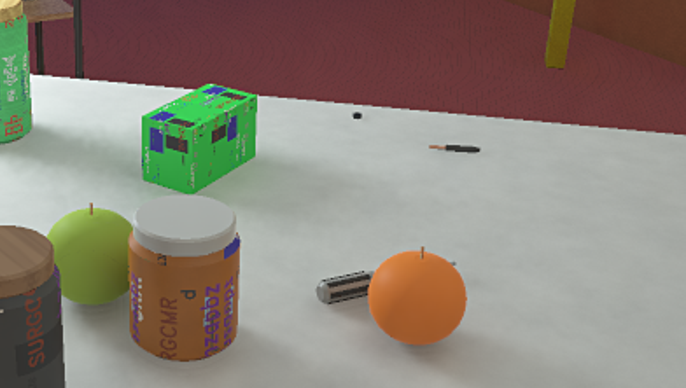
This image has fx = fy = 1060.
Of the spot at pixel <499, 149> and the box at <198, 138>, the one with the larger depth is the spot at pixel <499, 149>.
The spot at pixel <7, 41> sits forty-three inches from the camera.
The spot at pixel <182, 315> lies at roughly thirty inches from the camera.
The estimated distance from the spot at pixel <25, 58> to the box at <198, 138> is nine inches.
